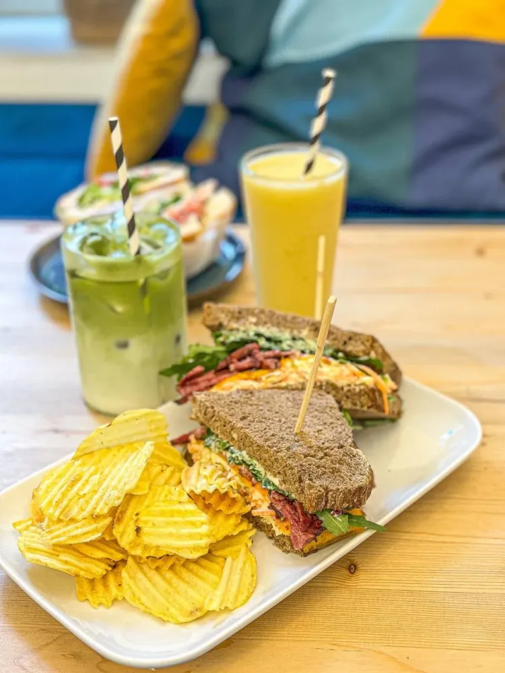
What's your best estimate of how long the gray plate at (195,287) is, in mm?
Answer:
168
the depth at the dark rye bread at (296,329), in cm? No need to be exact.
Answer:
75
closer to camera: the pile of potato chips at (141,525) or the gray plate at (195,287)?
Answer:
pile of potato chips
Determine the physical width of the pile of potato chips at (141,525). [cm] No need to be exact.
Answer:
13
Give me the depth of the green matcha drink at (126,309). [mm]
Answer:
725
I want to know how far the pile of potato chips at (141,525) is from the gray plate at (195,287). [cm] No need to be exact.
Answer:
32
